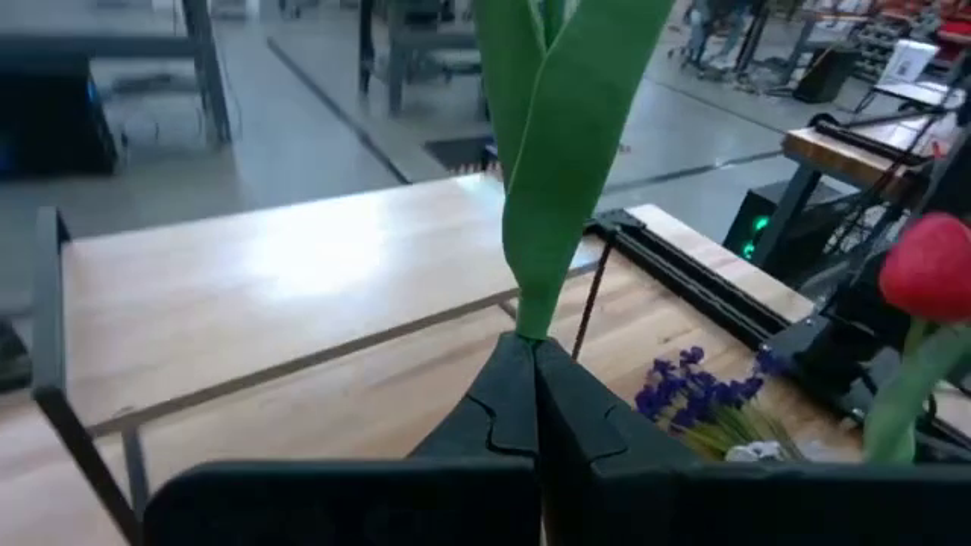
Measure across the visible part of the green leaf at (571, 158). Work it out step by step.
Physical size ~ 1.8 cm
Opposite edges: (522, 140), (608, 172)
Size in pixels = sqrt((608 - 522)**2 + (172 - 140)**2) = 92 px
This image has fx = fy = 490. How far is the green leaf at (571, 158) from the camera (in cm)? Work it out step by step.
Depth = focal length * physical size / size in pixels = 490 * 1.8 / 92 = 9.6 cm
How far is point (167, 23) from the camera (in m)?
3.167
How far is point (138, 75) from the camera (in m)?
2.998
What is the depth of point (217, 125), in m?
2.880
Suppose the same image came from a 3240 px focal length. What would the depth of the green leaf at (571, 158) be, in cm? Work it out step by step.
Depth = focal length * physical size / size in pixels = 3240 * 1.8 / 92 = 63.4 cm
